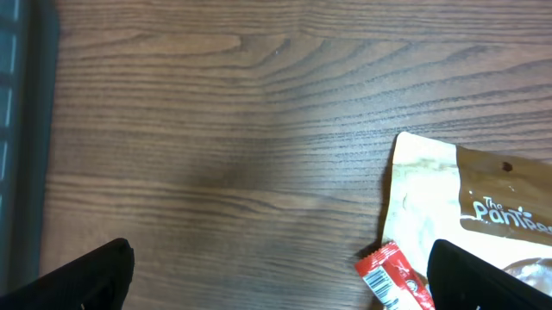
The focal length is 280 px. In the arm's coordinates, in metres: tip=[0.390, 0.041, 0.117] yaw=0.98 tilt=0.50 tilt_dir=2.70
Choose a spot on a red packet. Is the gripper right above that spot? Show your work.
Red packet: at (385, 271)
Where the gripper would land: (288, 206)
Error right in the image ~ 0.069 m
Error up in the image ~ -0.042 m
Image right, in the arm's axes = (cos(yaw), sin(yaw)) = (cos(0.98), sin(0.98)) = (0.557, 0.830)
Image up, in the arm's axes = (-sin(yaw), cos(yaw)) = (-0.830, 0.557)
Move = error right * image right + error up * image up = 0.069 * (0.557, 0.830) + (-0.042) * (-0.830, 0.557) = (0.073, 0.034) m
Goal = tip + move = (0.390, 0.041) + (0.073, 0.034) = (0.463, 0.075) m
Length of the move = sqrt(0.073**2 + 0.034**2) = 0.081 m
Lined up (within 0.02 m)? 0.081 >= 0.02, so no
